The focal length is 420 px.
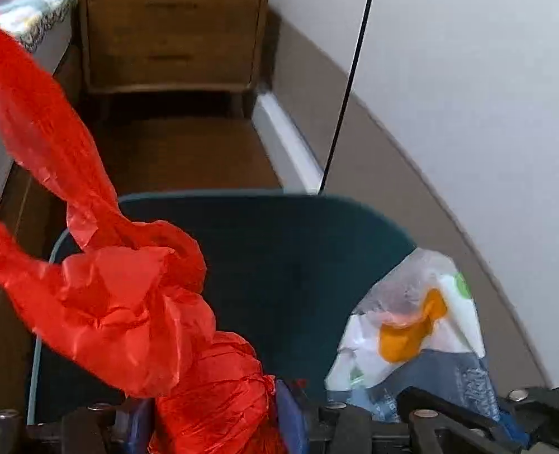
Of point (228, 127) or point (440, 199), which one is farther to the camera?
point (228, 127)

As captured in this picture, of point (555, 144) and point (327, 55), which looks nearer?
point (555, 144)

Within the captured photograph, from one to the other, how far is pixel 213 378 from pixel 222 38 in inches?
43.01

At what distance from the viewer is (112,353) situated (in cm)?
8.5

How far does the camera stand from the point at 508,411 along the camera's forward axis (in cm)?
11.5

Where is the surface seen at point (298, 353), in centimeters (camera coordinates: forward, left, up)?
(35.2, -1.8, -10.9)

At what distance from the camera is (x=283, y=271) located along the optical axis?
30.8cm

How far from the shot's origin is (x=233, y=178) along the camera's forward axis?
1025 millimetres

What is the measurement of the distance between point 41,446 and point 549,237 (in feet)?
1.315

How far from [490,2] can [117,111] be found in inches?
42.38

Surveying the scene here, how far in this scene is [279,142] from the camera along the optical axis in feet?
3.401

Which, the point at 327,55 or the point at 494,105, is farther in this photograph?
the point at 327,55

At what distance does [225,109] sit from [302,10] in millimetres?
454

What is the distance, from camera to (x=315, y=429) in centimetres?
8.9

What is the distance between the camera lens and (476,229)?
0.428m

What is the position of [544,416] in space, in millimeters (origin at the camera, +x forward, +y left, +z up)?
(111, -94, -59)

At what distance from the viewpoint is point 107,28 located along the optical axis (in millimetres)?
941

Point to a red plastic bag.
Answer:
[121, 295]
